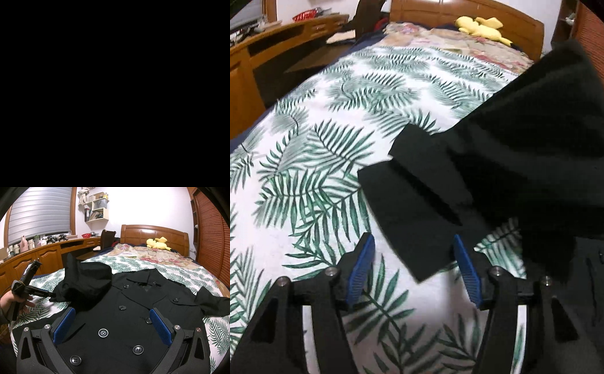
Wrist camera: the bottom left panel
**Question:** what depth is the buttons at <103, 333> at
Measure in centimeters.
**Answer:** It's 18.8 cm away.

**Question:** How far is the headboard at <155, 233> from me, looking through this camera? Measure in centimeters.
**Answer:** Estimated at 140.9 cm.

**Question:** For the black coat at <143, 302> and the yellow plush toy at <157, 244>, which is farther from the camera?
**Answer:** I'd go with the yellow plush toy.

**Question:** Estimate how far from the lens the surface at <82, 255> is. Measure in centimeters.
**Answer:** Around 152.0 cm.

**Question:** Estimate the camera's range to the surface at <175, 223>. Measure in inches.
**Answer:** Depth: 45.9 in.

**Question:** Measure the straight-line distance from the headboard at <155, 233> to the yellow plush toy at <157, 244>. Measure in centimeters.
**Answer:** The distance is about 30.8 cm.

